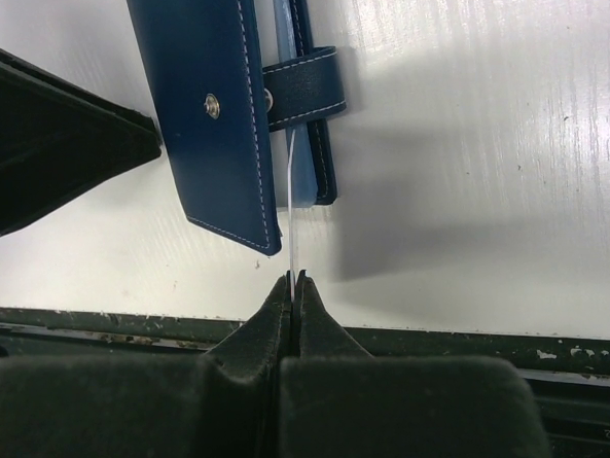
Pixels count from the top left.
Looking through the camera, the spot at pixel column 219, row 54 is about 130mm away.
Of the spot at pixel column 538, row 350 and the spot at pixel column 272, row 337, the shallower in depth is the spot at pixel column 272, row 337.
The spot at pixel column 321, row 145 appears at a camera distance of 159mm.
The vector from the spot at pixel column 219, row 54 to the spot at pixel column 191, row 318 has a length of 169mm.
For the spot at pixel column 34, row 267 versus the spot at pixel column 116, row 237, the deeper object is the spot at pixel column 34, row 267.
